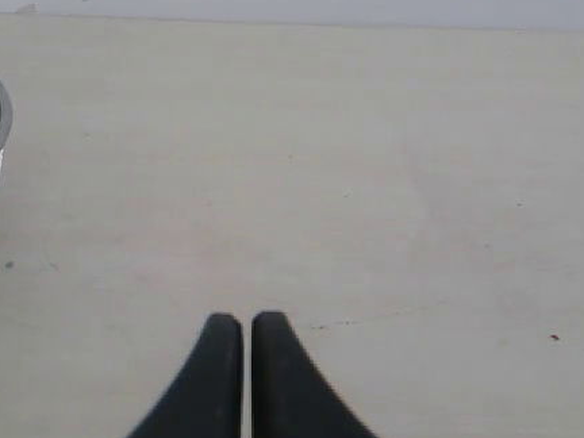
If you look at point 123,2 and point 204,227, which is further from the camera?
point 123,2

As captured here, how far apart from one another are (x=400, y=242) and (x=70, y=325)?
0.641 feet

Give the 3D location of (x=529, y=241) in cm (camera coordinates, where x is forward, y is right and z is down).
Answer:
(41.8, 14.4, 1.3)

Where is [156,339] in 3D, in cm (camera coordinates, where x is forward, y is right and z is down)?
(33.3, -6.8, 6.0)

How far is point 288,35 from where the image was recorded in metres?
0.65

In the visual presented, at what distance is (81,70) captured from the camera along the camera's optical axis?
55.8 centimetres

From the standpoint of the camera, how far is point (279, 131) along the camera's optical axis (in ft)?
1.64

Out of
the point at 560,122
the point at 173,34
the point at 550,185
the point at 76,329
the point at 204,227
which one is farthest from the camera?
the point at 173,34

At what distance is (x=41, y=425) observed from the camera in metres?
0.29

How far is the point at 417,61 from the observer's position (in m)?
0.62

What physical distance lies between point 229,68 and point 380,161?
0.18m

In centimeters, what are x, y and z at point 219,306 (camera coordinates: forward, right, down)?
(35.4, -3.8, 4.6)

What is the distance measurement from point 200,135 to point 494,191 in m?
0.21

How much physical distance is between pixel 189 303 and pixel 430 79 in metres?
0.34

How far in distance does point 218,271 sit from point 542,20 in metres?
0.47

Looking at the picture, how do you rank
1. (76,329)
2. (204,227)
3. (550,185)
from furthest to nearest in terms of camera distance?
(550,185) → (204,227) → (76,329)

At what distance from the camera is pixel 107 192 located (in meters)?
0.42

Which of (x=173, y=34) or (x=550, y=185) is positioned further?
(x=173, y=34)

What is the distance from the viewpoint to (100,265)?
37.1cm

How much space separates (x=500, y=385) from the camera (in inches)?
12.97

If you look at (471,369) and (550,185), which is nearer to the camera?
(471,369)

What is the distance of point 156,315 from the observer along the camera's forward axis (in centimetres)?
34.5

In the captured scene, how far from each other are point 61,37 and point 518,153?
0.41m
